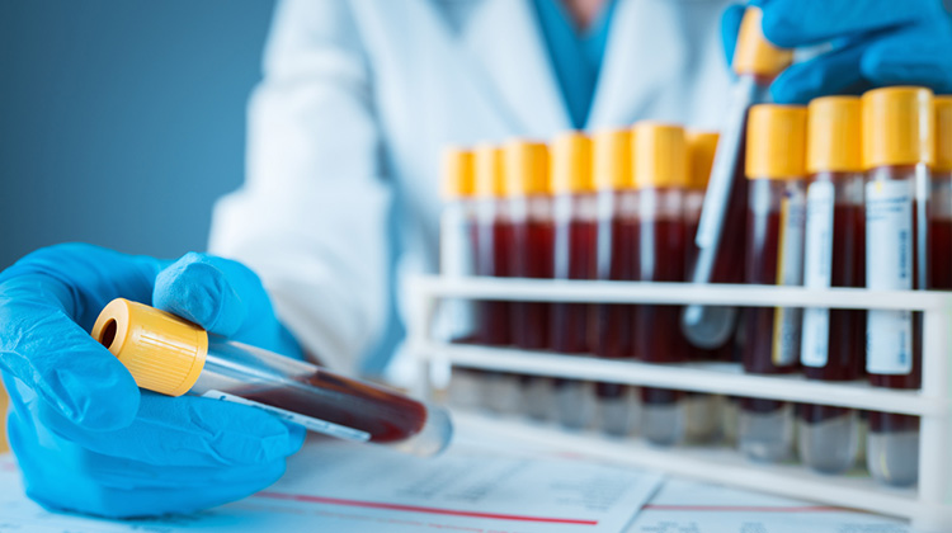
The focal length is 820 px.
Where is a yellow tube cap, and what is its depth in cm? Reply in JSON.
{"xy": [152, 345], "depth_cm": 17.8}
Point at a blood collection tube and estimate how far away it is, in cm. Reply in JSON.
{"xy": [896, 259], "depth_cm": 20.8}
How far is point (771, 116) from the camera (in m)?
0.23
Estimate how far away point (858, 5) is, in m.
0.23
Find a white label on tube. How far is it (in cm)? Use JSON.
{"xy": [889, 274], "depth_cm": 20.9}
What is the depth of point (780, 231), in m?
0.23
